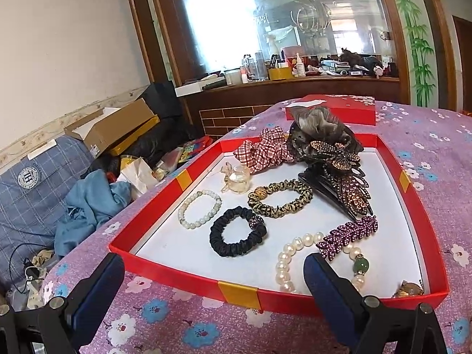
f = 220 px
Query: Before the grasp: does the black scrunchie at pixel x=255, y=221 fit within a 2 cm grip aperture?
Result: No.
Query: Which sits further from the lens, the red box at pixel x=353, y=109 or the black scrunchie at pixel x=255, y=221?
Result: The red box.
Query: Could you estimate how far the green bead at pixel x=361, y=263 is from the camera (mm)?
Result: 125 mm.
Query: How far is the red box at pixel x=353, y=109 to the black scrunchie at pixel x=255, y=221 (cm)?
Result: 41.5 cm.
